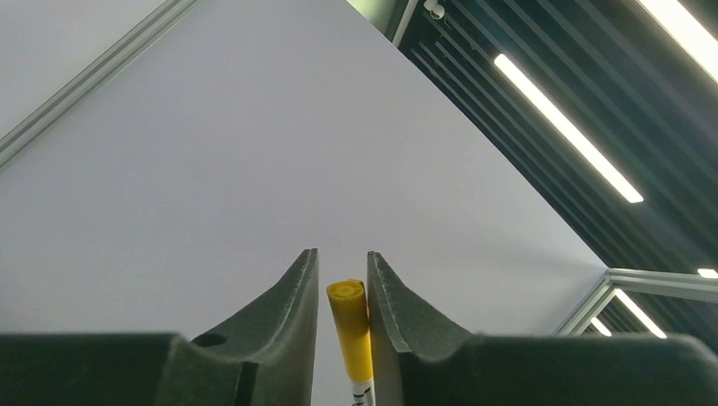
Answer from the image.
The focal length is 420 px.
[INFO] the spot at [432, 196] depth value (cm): 86
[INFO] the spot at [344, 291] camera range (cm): 14
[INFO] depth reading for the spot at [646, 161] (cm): 229
